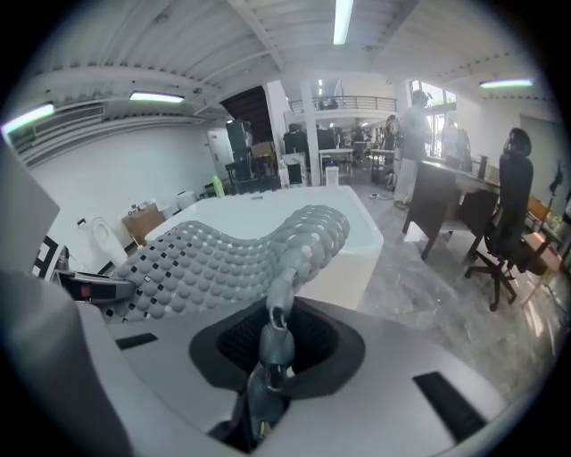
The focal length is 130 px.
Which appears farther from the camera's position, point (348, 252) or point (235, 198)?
point (235, 198)

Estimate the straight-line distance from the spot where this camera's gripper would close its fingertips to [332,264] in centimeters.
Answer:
33.5

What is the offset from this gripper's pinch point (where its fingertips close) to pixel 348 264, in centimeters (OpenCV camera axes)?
(21.0, 5.1, 27.8)

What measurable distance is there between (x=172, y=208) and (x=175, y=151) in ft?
5.39

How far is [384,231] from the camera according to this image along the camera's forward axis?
1.27 metres

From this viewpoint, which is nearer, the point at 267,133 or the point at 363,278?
the point at 363,278

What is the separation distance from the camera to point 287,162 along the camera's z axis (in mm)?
2602

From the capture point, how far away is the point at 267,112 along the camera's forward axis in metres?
3.07

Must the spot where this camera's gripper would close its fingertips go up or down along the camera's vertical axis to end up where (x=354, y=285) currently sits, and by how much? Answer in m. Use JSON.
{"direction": "down", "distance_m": 0.142}

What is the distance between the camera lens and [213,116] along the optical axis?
326.5cm

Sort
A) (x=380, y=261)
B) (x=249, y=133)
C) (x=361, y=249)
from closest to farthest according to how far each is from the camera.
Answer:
(x=361, y=249)
(x=380, y=261)
(x=249, y=133)

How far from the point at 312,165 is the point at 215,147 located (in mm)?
3898

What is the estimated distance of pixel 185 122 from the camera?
278.5cm

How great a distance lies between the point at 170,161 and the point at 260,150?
8.299 ft

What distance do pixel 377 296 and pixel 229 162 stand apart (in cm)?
626.3

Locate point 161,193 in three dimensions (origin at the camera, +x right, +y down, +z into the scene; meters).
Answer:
(-3.095, -0.959, 2.669)

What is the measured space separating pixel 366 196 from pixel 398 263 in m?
1.64

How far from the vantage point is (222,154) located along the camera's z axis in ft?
15.47

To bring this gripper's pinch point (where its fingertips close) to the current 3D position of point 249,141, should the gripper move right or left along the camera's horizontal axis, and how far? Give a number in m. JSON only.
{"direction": "left", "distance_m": 0.898}

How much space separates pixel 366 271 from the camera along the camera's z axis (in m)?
0.39

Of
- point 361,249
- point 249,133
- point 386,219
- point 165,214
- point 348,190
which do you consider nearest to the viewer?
point 361,249

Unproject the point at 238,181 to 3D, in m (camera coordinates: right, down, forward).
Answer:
(-1.139, -1.277, 3.282)

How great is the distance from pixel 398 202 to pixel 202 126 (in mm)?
5900

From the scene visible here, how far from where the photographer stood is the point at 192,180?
3593 millimetres

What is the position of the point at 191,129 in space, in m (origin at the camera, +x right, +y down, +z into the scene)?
(-2.898, -3.214, 3.185)

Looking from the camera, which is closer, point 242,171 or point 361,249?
point 361,249

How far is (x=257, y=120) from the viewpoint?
10.929 feet
